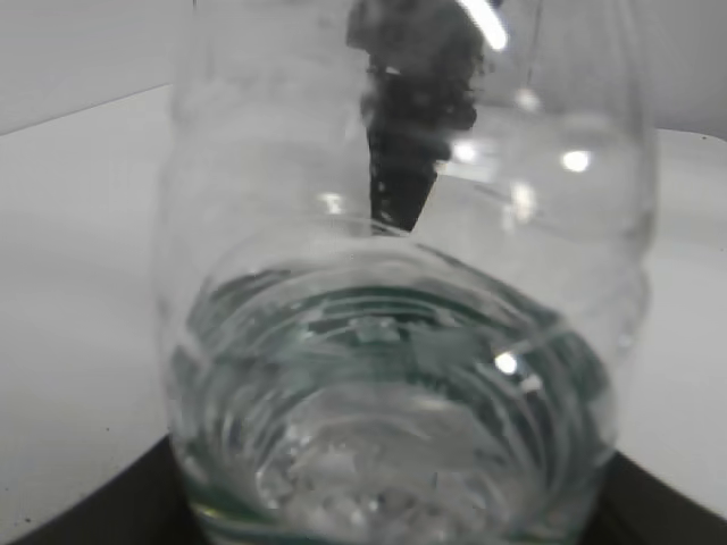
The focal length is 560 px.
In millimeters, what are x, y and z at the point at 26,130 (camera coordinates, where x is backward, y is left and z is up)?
(-429, 256, 94)

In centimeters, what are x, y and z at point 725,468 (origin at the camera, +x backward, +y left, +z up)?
(-19.1, -12.3, -7.3)

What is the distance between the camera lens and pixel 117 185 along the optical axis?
35.8 centimetres

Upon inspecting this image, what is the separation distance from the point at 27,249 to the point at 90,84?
0.831 ft

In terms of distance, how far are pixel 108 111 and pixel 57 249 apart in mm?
217

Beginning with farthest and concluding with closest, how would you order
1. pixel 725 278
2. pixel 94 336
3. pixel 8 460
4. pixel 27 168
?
pixel 27 168 > pixel 725 278 > pixel 94 336 > pixel 8 460

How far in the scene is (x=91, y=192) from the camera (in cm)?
34.8

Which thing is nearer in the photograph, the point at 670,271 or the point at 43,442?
the point at 43,442

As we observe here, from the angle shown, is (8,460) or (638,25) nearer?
(8,460)

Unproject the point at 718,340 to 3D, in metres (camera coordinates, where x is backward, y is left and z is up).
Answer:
(-0.252, -0.158, -0.038)

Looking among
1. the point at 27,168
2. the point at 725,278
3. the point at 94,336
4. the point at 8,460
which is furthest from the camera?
the point at 27,168

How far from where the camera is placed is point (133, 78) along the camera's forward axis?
52.9cm

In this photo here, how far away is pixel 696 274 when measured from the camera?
299 mm

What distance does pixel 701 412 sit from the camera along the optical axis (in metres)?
0.213

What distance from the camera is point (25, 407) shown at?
0.199 m

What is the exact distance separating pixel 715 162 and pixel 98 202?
453mm

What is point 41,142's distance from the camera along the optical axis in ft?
1.340

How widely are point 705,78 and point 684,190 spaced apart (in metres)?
0.180

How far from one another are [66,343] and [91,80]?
1.111ft

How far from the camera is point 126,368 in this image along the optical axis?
218 mm

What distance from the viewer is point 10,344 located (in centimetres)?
22.6

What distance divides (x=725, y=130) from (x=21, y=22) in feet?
1.990

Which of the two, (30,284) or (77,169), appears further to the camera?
(77,169)
